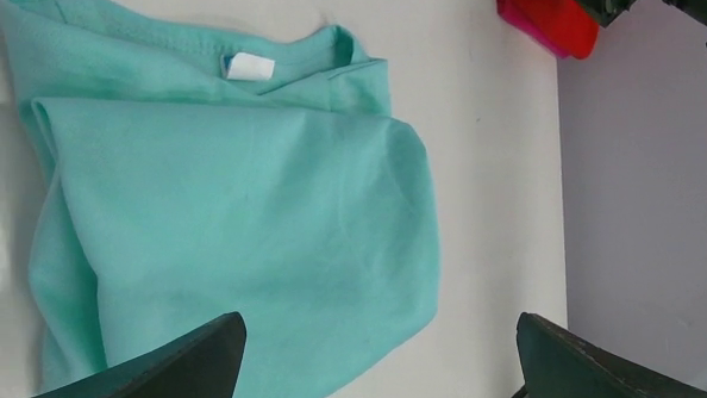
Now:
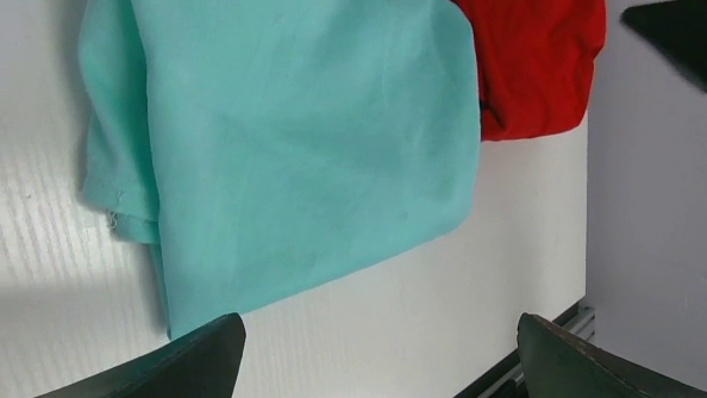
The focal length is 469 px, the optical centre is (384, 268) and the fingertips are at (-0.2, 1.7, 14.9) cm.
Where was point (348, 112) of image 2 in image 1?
[305, 254]
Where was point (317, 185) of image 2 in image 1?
[276, 333]
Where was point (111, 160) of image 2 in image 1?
[65, 367]
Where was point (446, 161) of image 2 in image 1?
[408, 279]
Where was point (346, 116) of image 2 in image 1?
[304, 258]
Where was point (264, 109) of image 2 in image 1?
[219, 273]
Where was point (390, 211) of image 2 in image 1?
[352, 339]
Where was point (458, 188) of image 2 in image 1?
[422, 298]
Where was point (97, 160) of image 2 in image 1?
[51, 369]
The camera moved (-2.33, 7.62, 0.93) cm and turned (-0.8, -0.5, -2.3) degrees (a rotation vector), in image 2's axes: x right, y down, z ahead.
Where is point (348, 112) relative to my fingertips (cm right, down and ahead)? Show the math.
Same point in image 1: (305, 254)
Lens distortion: small
With the camera's turn undone = (305, 254) rotated by (0.8, 0.5, 2.3) degrees = (310, 244)
Disparity in y = 244 - 112 = 132 px
Pixels from centre = 244 - 268 = -24 px
Depth = (focal length * move down - pixels from centre * move ahead) / disparity = (469 * 7.62 - (-24) * 0.93) / 132 = (3573.78 - (-22.32)) / 132 = 3596.1 / 132 = 27.2 cm
Right of the camera = (x - centre x) * depth / focal length = (348 - 384) * 27.2 / 469 = -2.1 cm
Down from the camera = (y - centre y) * depth / focal length = (112 - 268) * 27.2 / 469 = -9.0 cm
From the fingertips = (right, down, depth) - fingertips = (-2.1, -9.0, 27.2) - (-0.2, 1.7, 14.9) = (-1.9, -10.7, 12.3) cm
Would the fingertips close on that exact spot? no
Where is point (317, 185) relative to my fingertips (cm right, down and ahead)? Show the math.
Same point in image 1: (276, 333)
Lens distortion: small
With the camera's turn undone = (276, 333) rotated by (0.8, 0.5, 2.3) degrees = (278, 322)
Disparity in y = 322 - 185 = 137 px
Pixels from centre = 322 - 268 = 54 px
Depth = (focal length * move down - pixels from centre * move ahead) / disparity = (469 * 7.62 - 54 * 0.93) / 137 = (3573.78 - 50.22) / 137 = 3523.56 / 137 = 25.7 cm
Right of the camera = (x - centre x) * depth / focal length = (317 - 384) * 25.7 / 469 = -3.7 cm
Down from the camera = (y - centre y) * depth / focal length = (185 - 268) * 25.7 / 469 = -4.5 cm
From the fingertips = (right, down, depth) - fingertips = (-3.7, -4.5, 25.7) - (-0.2, 1.7, 14.9) = (-3.5, -6.2, 10.8) cm
Would the fingertips close on that exact spot? no
